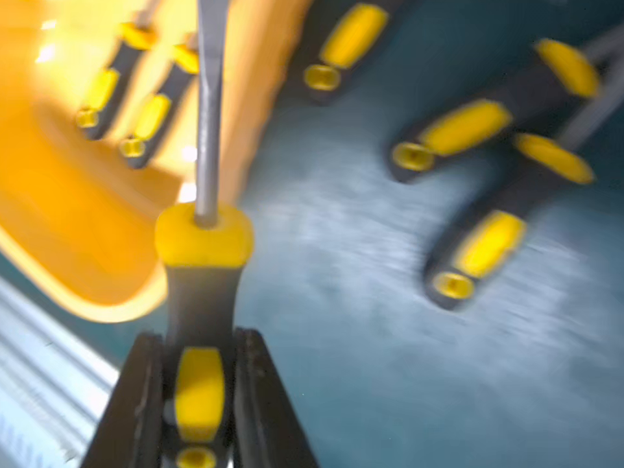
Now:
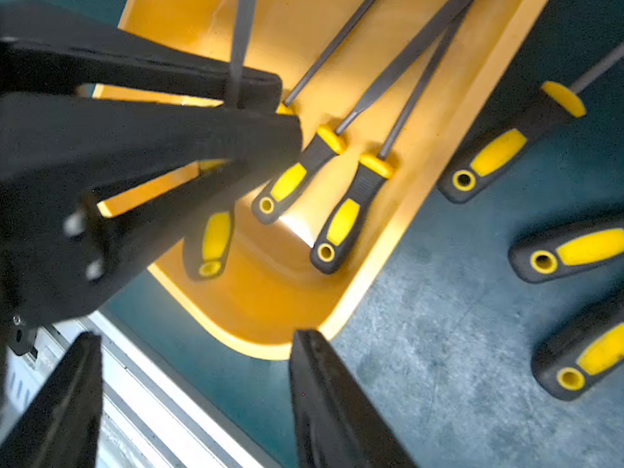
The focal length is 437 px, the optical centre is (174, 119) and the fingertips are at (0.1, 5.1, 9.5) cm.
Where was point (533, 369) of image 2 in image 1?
[424, 280]
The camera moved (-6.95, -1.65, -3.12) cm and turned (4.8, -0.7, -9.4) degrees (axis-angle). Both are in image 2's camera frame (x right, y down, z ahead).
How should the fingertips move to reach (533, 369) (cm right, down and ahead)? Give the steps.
Same point in image 1: (424, 280)
Lens distortion: small
Corrected for the turn = (424, 280) rotated by (-4.8, 0.7, 9.4) degrees = (407, 366)
Parallax in x = 407 - 533 = -126 px
Pixels from centre = 407 - 174 = 233 px
Depth = (focal length * move right - pixels from centre * move ahead) / parallax = (437 * (-6.95) - 233 * (-3.12)) / (-126) = (-3037.15 - (-726.96)) / (-126) = -2310.19 / (-126) = 18.3 cm
Right of the camera: about 15.1 cm
Down from the camera: about 9.8 cm
From the fingertips = (right, down, depth) - fingertips = (15.1, 9.8, 18.3) - (0.1, 5.1, 9.5) = (15.0, 4.7, 8.8) cm
Between the fingers? no
